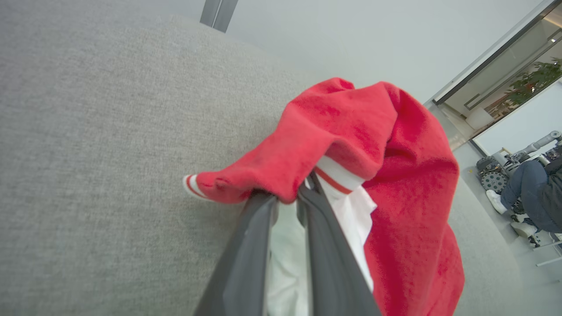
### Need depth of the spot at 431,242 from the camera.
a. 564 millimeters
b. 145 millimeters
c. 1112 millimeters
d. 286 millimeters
b

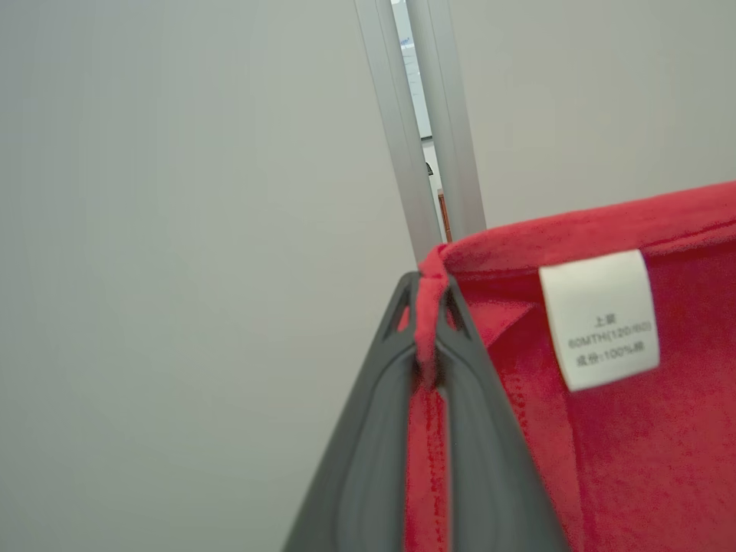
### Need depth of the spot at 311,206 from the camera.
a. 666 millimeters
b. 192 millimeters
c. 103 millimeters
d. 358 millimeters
d

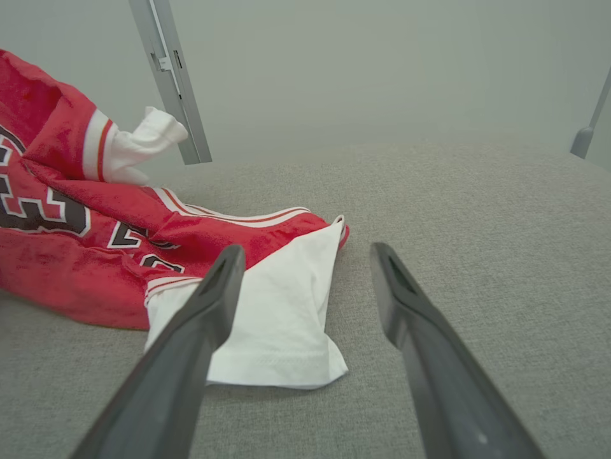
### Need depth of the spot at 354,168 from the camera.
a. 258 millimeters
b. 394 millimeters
b

